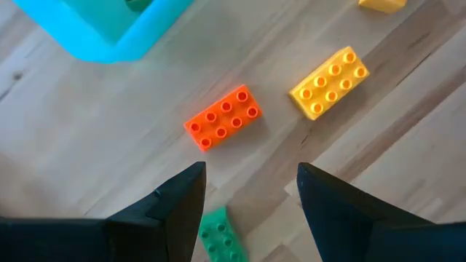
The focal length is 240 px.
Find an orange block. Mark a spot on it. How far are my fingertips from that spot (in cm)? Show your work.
Where the fingertips would meet: at (256, 174), depth ≈ 11.0 cm
Orange block: at (223, 118), depth ≈ 20.6 cm
Ahead = object depth - fingertip depth = 20.6 - 11.0 = 9.6 cm
Right of the fingertips ≈ -2.0 cm
Down from the fingertips ≈ -3.1 cm
Distance = √(ahead² + right² + down²) = √(9.6² + (-2.0)² + (-3.1)²) = 10.3 cm
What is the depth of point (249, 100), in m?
0.205
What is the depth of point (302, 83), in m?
0.211
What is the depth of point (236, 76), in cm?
22.1
